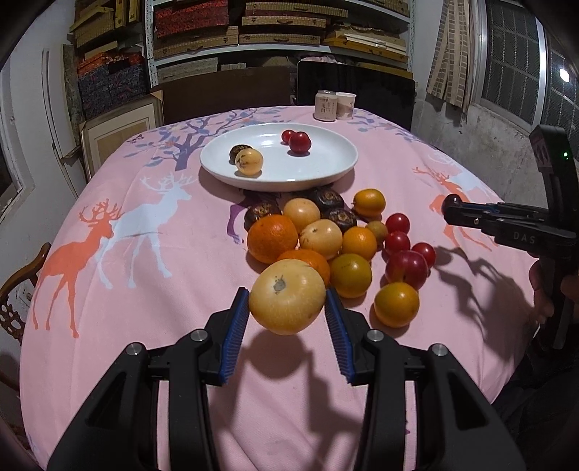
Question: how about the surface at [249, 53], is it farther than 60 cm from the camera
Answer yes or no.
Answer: yes

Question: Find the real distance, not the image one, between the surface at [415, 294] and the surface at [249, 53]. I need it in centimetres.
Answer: 158.4

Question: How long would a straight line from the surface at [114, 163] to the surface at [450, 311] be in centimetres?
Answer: 65.9

